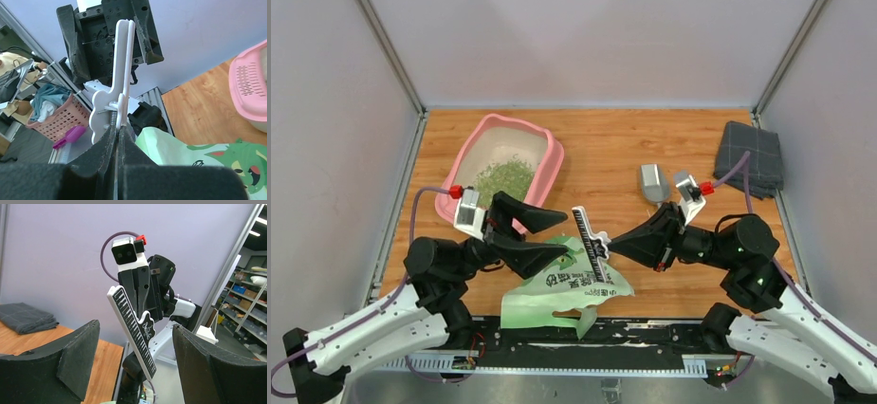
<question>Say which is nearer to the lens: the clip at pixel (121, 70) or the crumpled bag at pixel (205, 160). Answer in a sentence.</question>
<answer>The clip is closer to the camera.</answer>
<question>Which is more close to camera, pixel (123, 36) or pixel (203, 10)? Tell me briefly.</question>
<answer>pixel (123, 36)</answer>
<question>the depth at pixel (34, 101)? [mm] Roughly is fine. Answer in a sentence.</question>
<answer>It's 852 mm away.</answer>
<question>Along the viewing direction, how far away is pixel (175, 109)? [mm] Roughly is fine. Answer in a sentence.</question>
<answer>I'd say 711 mm.</answer>
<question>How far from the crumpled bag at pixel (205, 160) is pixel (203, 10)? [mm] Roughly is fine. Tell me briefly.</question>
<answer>Best guess: 572 mm.</answer>
